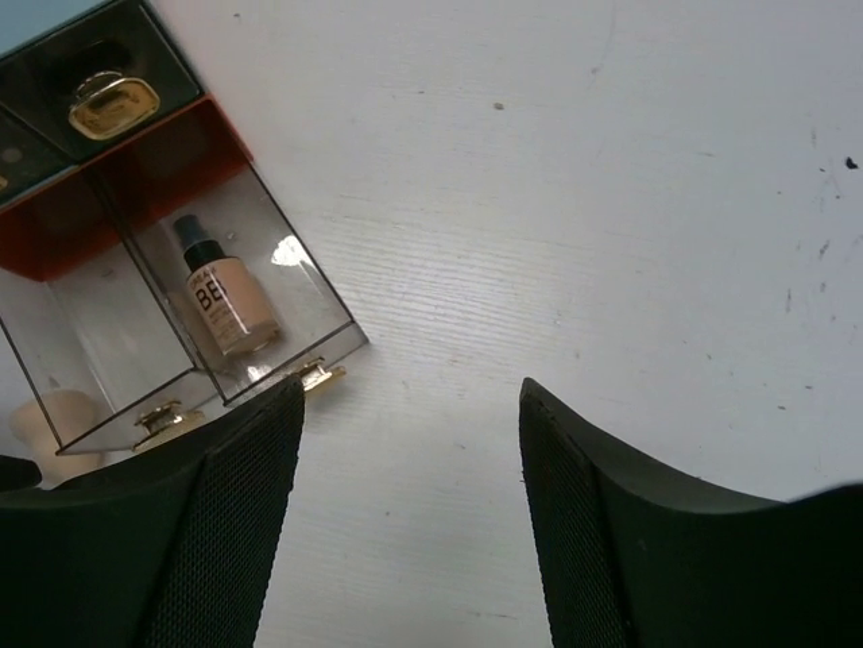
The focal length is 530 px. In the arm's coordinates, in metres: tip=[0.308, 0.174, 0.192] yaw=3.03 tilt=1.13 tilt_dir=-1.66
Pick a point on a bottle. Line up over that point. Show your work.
Bottle: at (229, 297)
Going straight down, the gripper lands at: (434, 428)
Gap right in the image ~ -0.116 m
Gap up in the image ~ 0.071 m
Image right, in the arm's axes = (cos(yaw), sin(yaw)) = (cos(3.03), sin(3.03)) = (-0.994, 0.111)
Image up, in the arm's axes = (-sin(yaw), cos(yaw)) = (-0.111, -0.994)
Move = gap right * image right + gap up * image up = -0.116 * (-0.994, 0.111) + 0.071 * (-0.111, -0.994) = (0.107, -0.083) m
New position = tip + move = (0.308, 0.174) + (0.107, -0.083) = (0.415, 0.091) m
Distance to move = sqrt(0.107**2 + (-0.083)**2) = 0.135 m
Already lined up (within 0.02 m)? 0.135 >= 0.02, so no
